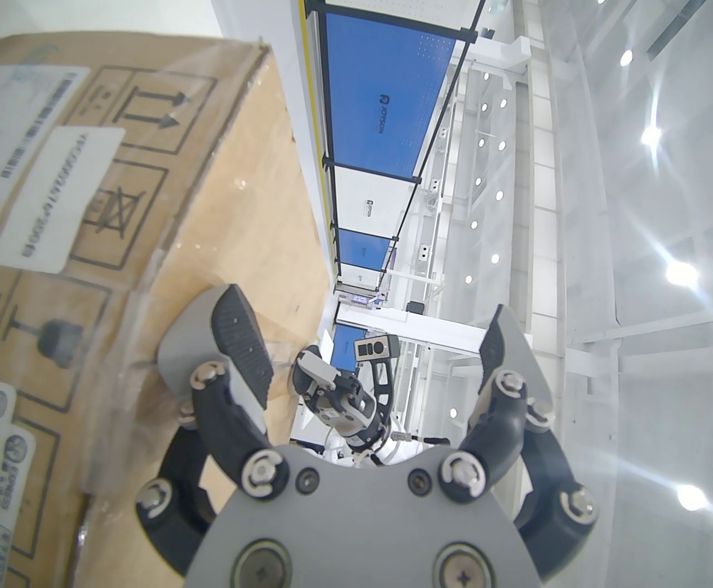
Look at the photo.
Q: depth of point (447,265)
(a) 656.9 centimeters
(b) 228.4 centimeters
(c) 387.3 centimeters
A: (a)
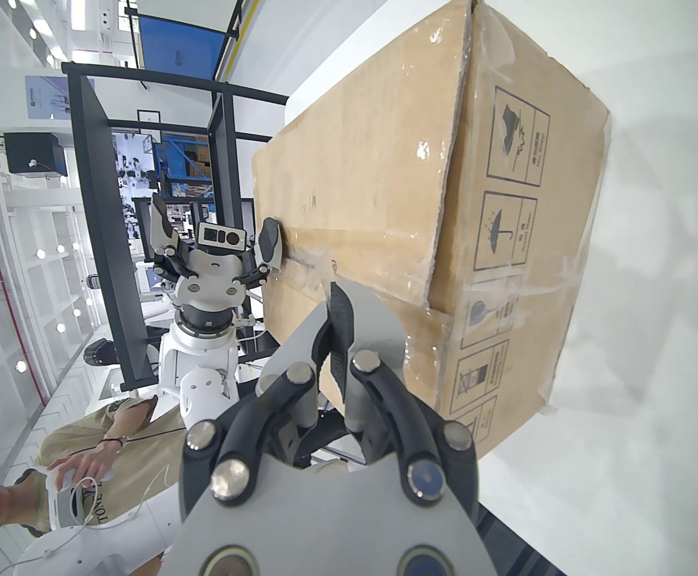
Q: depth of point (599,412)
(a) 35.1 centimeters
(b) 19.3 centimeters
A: (b)
